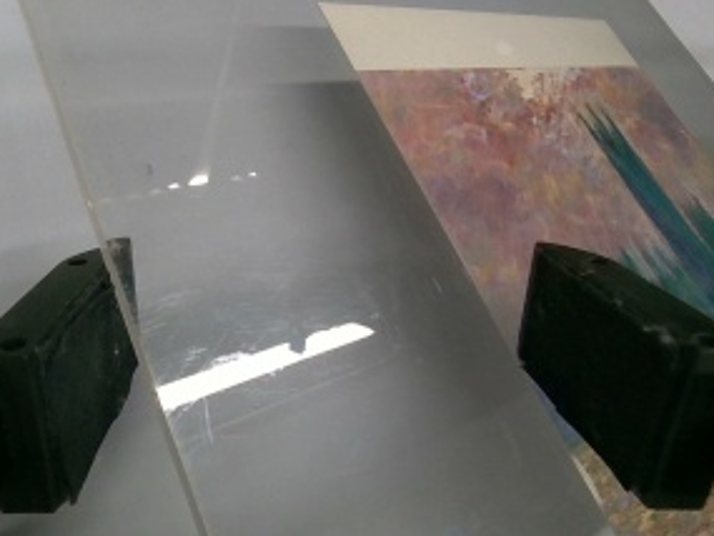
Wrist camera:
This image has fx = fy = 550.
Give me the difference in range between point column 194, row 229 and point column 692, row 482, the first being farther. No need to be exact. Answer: ~5 cm.
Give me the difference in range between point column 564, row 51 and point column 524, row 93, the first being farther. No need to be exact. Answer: ~3 cm.
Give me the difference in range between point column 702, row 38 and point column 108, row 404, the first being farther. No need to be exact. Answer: ~26 cm.
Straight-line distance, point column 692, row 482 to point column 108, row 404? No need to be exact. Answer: ~8 cm.
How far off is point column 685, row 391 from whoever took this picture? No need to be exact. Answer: ~7 cm.
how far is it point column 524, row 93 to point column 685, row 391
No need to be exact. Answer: ~11 cm.
